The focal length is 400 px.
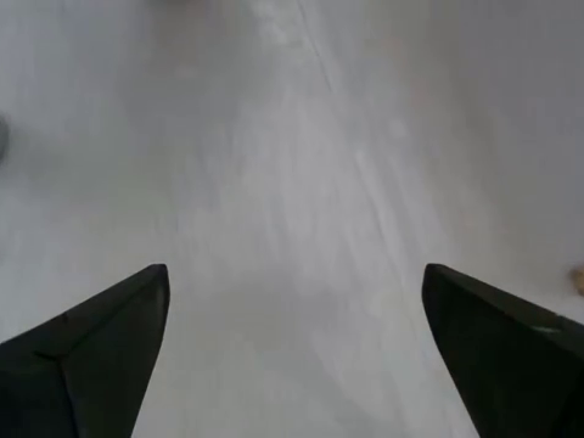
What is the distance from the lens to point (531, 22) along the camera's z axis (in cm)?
32.5

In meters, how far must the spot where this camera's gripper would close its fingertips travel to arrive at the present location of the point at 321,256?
0.183

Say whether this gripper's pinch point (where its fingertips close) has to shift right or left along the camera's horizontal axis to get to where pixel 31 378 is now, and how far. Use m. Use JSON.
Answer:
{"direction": "left", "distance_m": 0.036}

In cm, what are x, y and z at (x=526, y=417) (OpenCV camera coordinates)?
(4.3, 3.6, 7.5)

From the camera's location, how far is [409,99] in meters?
0.312

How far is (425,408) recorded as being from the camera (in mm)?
279

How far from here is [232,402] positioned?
27.3 centimetres

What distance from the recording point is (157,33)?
31.3cm

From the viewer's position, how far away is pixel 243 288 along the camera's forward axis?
0.285m

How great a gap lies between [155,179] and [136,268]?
69 mm

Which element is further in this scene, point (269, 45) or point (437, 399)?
point (269, 45)

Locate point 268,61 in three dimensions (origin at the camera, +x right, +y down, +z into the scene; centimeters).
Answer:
(-1.9, -12.6, 31.3)

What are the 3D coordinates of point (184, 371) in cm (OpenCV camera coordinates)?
(-7.7, 10.9, 27.5)

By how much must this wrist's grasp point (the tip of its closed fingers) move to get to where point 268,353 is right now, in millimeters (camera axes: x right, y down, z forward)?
(-19, 77, 170)

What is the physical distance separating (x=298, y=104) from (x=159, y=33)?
0.129 m

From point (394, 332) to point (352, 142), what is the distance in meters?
0.143

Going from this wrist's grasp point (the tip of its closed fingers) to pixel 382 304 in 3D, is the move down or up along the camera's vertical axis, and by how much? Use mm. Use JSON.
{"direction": "down", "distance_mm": 43}

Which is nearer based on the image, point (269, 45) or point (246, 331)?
point (246, 331)

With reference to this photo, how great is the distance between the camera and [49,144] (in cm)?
29.6

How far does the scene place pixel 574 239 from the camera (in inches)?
11.85

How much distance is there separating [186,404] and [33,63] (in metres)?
0.296

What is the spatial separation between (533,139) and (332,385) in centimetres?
23.7

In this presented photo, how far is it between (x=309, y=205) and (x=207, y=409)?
163 mm

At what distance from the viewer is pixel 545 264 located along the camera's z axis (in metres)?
0.297
